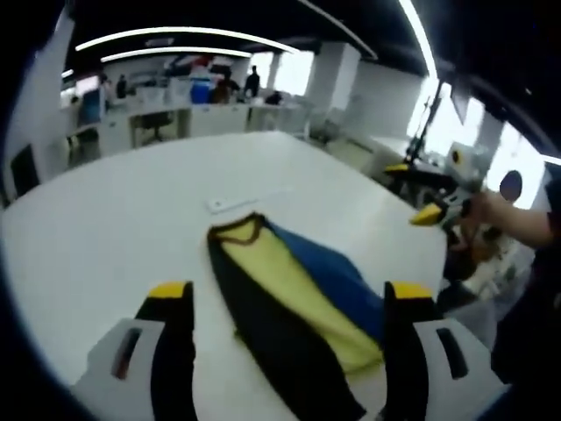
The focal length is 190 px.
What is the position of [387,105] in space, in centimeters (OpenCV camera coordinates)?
(257.6, -256.7, 379.2)

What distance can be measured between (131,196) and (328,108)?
436.5 centimetres

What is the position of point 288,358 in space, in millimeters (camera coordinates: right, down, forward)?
(2, 218, 201)

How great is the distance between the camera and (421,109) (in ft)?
10.619

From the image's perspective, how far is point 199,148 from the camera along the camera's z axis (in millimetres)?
752

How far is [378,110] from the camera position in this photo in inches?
157.82

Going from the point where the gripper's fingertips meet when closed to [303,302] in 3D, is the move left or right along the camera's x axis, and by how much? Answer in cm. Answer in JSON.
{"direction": "right", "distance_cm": 3.0}

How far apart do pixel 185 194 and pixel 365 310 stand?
537mm

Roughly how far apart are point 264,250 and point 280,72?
6.180 m

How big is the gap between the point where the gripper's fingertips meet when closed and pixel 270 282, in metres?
0.204

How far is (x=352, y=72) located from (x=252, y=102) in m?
2.920

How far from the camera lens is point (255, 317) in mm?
248

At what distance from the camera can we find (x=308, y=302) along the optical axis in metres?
0.290

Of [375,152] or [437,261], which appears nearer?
[437,261]

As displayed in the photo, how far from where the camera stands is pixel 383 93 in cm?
373.7

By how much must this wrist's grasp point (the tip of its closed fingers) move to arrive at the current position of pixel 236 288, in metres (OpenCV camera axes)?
(-0.084, 0.088, 0.159)

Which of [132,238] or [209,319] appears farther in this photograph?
[132,238]

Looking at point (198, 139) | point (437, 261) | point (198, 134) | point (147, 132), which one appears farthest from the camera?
point (147, 132)

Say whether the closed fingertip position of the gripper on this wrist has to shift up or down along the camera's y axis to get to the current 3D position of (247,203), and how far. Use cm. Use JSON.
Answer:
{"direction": "up", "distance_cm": 5.5}

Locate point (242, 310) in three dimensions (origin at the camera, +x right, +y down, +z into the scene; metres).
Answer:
(-0.071, 0.163, 0.253)

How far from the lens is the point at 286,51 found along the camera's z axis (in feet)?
14.447

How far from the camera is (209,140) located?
0.848 metres

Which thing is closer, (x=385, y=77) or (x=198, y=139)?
(x=198, y=139)

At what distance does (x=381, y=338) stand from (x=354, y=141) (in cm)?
524.7

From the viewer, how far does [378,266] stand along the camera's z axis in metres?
0.414

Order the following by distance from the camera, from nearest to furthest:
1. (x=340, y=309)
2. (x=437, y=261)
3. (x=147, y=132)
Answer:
(x=340, y=309) → (x=437, y=261) → (x=147, y=132)

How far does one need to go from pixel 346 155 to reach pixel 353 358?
3812 mm
